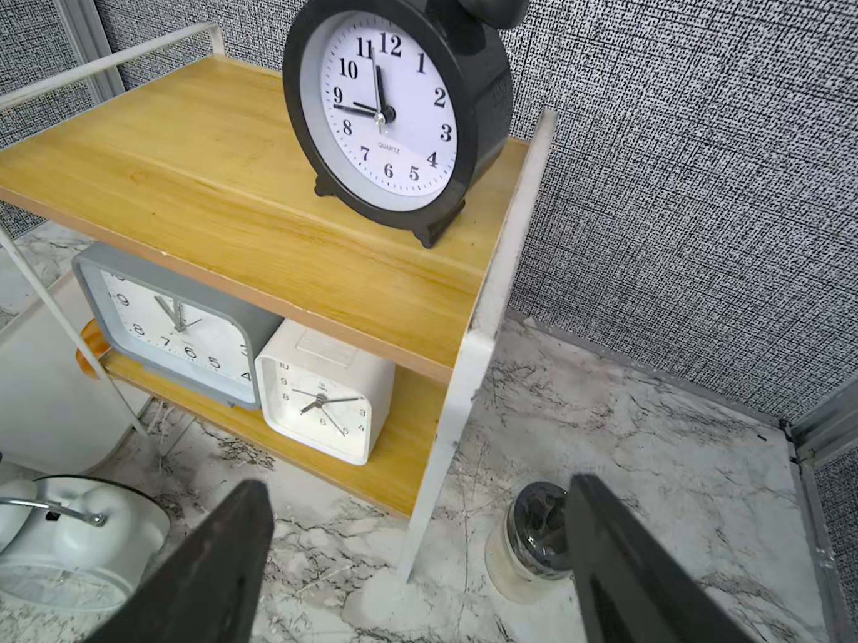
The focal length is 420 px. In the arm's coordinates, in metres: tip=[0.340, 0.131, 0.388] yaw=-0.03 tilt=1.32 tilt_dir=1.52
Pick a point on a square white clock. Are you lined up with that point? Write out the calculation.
Square white clock: at (323, 382)
Where the gripper would land if it went straight down: below the picture
Error right in the picture ≈ -0.053 m
Error up in the picture ≈ 0.127 m
Picture right, in the arm's axes = (cos(yaw), sin(yaw)) = (cos(-0.03), sin(-0.03)) = (1.000, -0.030)
Picture up, in the arm's axes = (-sin(yaw), cos(yaw)) = (0.030, 1.000)
Move = error right × picture right + error up × picture up = -0.053 × (1.000, -0.030) + 0.127 × (0.030, 1.000) = (-0.049, 0.129) m
New position = tip + move = (0.340, 0.131) + (-0.049, 0.129) = (0.291, 0.260) m
Distance to move = √((-0.049)² + 0.129²) = 0.138 m
Lined up (within 0.02 m)? 0.138 ≥ 0.02, so no
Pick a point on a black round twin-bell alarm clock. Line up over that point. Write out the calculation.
Black round twin-bell alarm clock: at (398, 77)
Where the gripper would land if it went straight down: below the picture
Error right in the picture ≈ -0.015 m
Error up in the picture ≈ 0.143 m
Picture right, in the arm's axes = (cos(yaw), sin(yaw)) = (cos(-0.03), sin(-0.03)) = (1.000, -0.030)
Picture up, in the arm's axes = (-sin(yaw), cos(yaw)) = (0.030, 1.000)
Move = error right × picture right + error up × picture up = -0.015 × (1.000, -0.030) + 0.143 × (0.030, 1.000) = (-0.011, 0.143) m
New position = tip + move = (0.340, 0.131) + (-0.011, 0.143) = (0.329, 0.274) m
Distance to move = √((-0.011)² + 0.143²) = 0.143 m
Lined up to begin with (within 0.02 m)? 0.143 ≥ 0.02, so no
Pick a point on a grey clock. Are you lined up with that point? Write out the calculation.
Grey clock: at (173, 322)
Where the gripper would land if it went straight down: below the picture
Error right in the picture ≈ -0.171 m
Error up in the picture ≈ 0.170 m
Picture right, in the arm's axes = (cos(yaw), sin(yaw)) = (cos(-0.03), sin(-0.03)) = (1.000, -0.030)
Picture up, in the arm's axes = (-sin(yaw), cos(yaw)) = (0.030, 1.000)
Move = error right × picture right + error up × picture up = -0.171 × (1.000, -0.030) + 0.170 × (0.030, 1.000) = (-0.166, 0.175) m
New position = tip + move = (0.340, 0.131) + (-0.166, 0.175) = (0.174, 0.306) m
Distance to move = √((-0.166)² + 0.175²) = 0.241 m
Lined up (within 0.02 m)? 0.241 ≥ 0.02, so no
